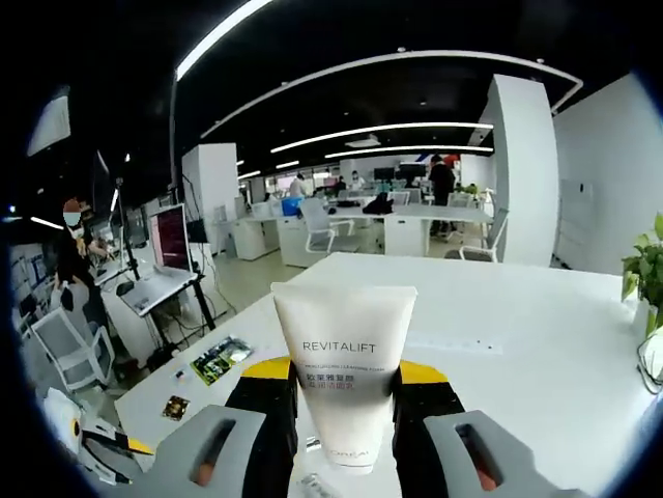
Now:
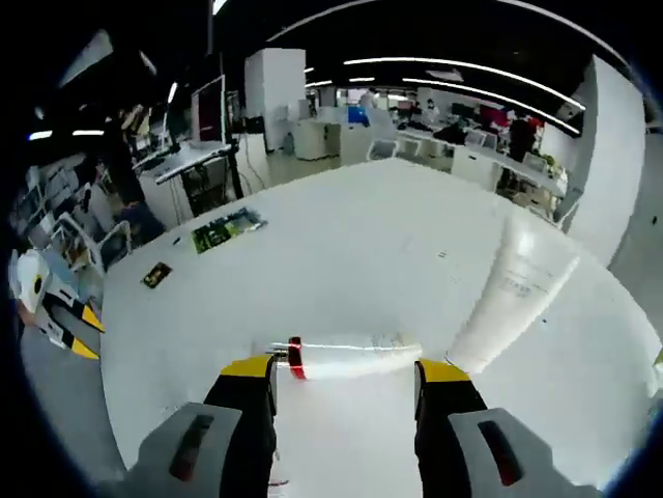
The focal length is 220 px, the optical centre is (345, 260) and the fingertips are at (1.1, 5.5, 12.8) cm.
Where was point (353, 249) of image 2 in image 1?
[332, 356]
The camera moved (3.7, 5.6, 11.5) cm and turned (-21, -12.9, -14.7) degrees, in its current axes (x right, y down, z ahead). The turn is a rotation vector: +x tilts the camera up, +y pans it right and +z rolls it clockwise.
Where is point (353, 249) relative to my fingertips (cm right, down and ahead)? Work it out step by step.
Match in image 1: (332, 356)
Lens distortion: too large to triangulate
Depth by eye ≈ 36.7 cm
Right of the camera = (x − centre x) × depth ÷ focal length = (353 − 345) × 36.7 ÷ 220 = 1.3 cm
Down from the camera = (y − centre y) × depth ÷ focal length = (249 − 260) × 36.7 ÷ 220 = -1.8 cm
From the fingertips = (right, down, depth) − fingertips = (1.3, -1.8, 36.7) − (1.1, 5.5, 12.8) = (0.2, -7.3, 23.9) cm
Would the fingertips close on that exact spot? no
